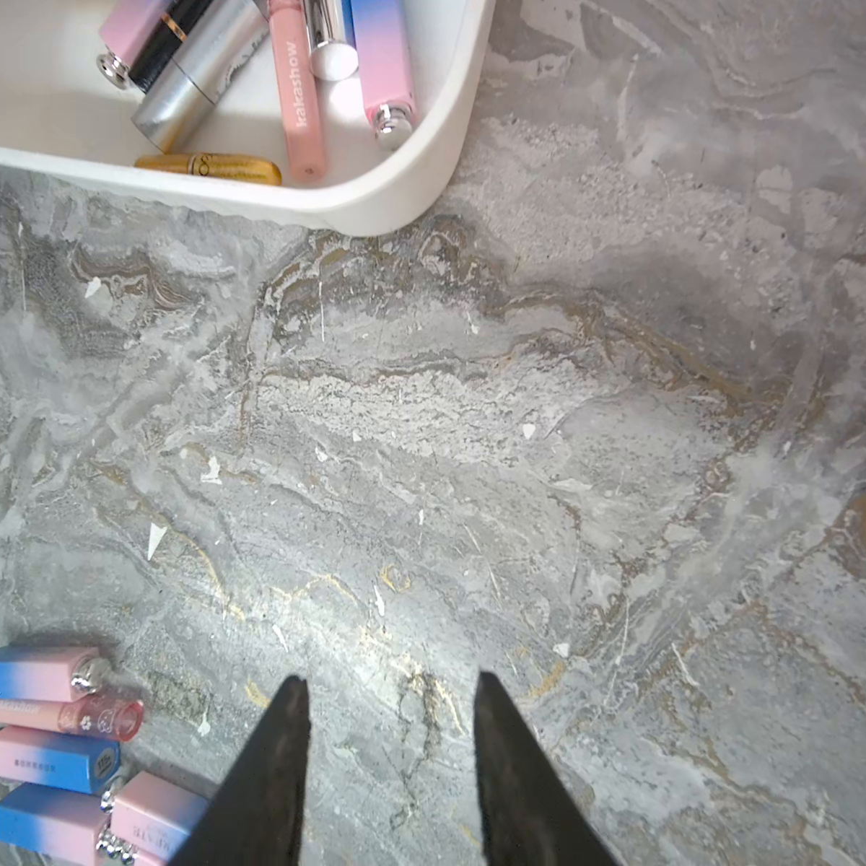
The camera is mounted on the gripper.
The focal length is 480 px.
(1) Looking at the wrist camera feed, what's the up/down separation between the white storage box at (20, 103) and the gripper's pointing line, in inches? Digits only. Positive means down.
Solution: -4.5
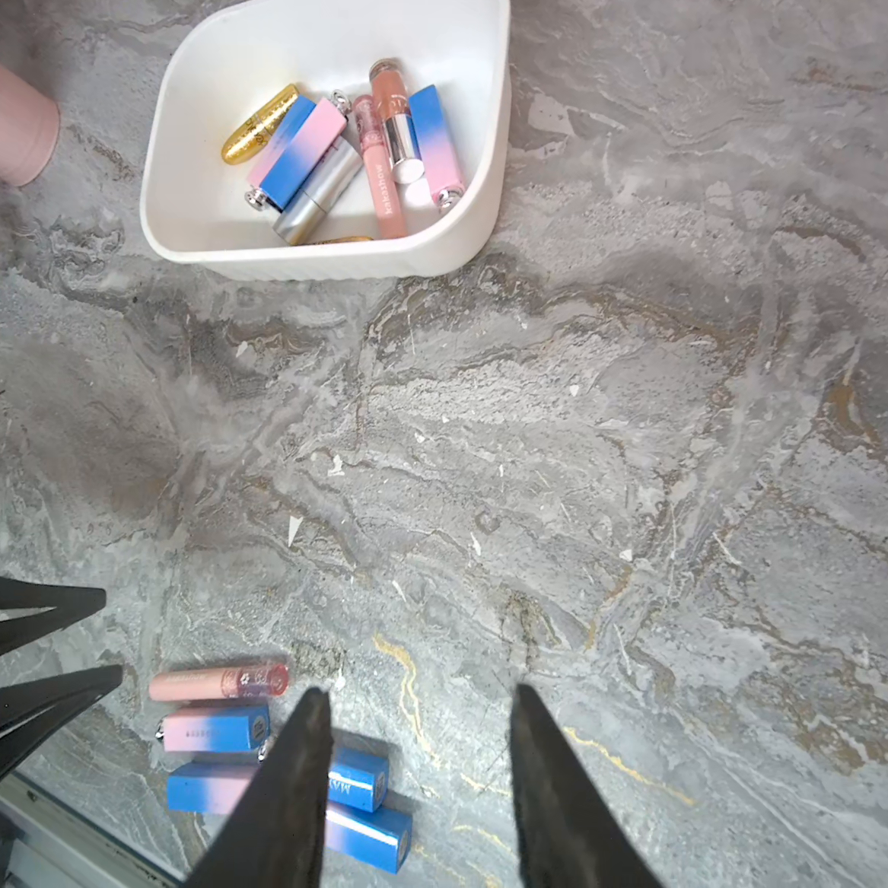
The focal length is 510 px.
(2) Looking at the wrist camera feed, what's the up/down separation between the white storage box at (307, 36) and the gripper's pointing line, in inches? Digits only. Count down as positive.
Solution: -6.1
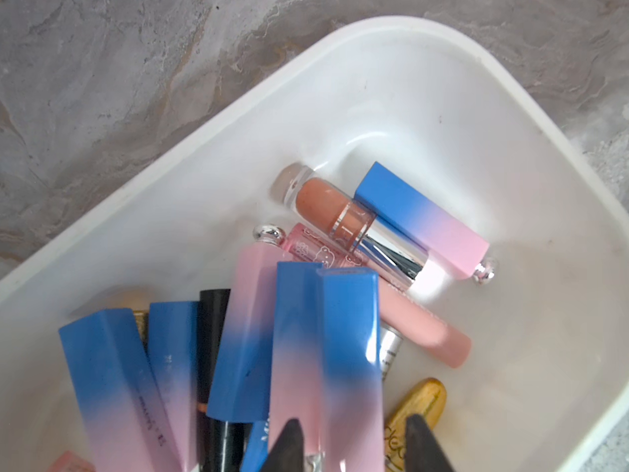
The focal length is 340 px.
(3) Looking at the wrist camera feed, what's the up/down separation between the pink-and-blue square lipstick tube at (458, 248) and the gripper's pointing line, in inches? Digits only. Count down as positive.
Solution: -0.4
